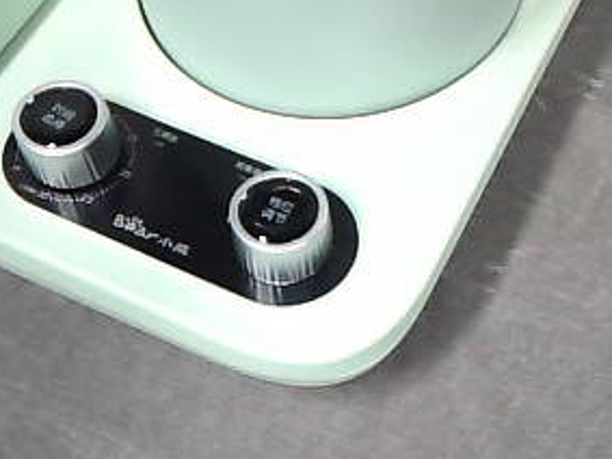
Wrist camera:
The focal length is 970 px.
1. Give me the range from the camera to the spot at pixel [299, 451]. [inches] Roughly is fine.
Approx. 14 inches.
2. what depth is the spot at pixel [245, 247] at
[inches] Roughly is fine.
Approx. 12 inches.
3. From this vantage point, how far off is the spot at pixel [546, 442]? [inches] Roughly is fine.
Approx. 14 inches.
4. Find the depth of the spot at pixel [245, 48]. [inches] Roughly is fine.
Approx. 13 inches.
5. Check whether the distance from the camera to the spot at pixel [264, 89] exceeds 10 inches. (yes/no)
Yes.
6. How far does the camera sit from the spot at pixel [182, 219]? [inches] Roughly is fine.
Approx. 13 inches.
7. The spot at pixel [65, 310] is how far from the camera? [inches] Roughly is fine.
Approx. 15 inches.
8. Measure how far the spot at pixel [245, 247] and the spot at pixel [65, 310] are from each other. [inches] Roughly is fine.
Approx. 4 inches.
